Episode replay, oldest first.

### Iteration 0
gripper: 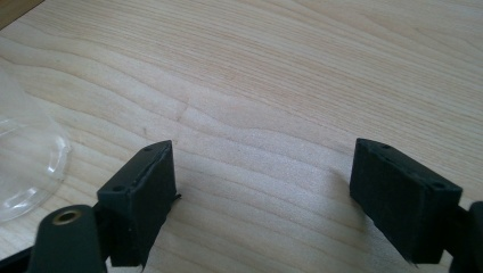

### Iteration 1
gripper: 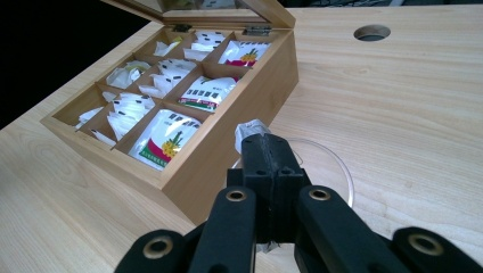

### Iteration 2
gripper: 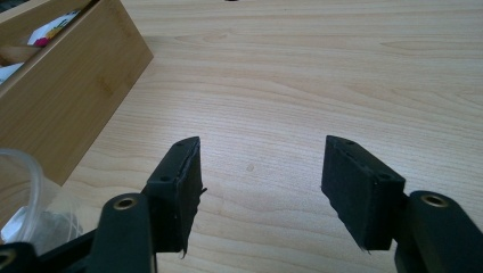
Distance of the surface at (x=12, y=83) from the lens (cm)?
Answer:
16.4 cm
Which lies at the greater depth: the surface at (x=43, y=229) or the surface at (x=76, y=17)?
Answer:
the surface at (x=76, y=17)
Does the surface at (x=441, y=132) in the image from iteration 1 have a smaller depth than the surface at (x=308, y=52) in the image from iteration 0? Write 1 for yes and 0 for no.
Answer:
0
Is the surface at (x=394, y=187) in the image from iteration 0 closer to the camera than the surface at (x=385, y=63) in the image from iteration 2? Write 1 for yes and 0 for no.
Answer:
1
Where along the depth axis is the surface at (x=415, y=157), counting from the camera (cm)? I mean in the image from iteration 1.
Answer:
22.7 cm
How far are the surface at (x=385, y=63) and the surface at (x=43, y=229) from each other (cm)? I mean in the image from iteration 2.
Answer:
24.7 cm
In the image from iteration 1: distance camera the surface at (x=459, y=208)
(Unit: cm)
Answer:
19.1 cm
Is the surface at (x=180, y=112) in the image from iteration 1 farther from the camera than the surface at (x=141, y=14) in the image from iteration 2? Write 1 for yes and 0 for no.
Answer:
0
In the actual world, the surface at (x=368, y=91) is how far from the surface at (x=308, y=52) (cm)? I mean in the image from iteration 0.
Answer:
4.1 cm
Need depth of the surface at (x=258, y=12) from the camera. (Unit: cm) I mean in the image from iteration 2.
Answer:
28.7 cm
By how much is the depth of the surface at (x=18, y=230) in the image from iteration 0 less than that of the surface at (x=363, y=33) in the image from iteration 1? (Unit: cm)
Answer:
28.2 cm
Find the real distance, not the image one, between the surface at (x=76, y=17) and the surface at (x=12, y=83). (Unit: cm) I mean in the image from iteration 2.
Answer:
7.5 cm
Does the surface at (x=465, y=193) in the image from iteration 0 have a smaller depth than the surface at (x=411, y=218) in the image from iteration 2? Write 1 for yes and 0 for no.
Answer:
0
